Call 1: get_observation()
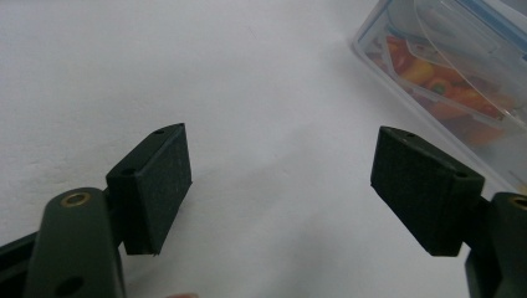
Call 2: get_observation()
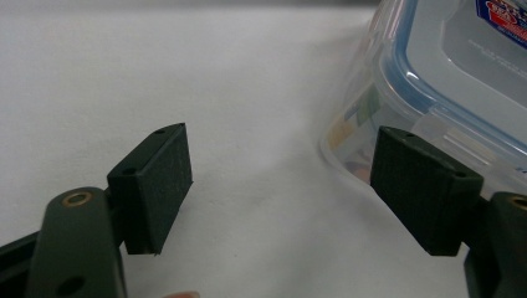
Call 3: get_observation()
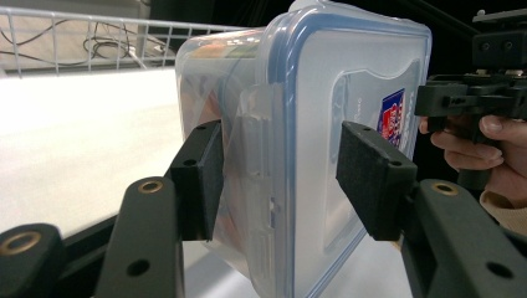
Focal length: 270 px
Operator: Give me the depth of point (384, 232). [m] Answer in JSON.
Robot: {"value_m": 0.087}
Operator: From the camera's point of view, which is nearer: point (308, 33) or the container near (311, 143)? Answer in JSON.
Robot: {"value": "point (308, 33)"}
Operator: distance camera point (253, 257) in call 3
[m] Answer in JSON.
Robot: {"value_m": 0.131}
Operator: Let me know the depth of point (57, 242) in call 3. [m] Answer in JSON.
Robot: {"value_m": 0.059}
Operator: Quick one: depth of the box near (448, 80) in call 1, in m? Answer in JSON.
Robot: {"value_m": 0.174}
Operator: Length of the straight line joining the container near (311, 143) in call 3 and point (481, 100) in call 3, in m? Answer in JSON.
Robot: {"value_m": 0.186}
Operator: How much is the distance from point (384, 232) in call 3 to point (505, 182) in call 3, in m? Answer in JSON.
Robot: {"value_m": 0.256}
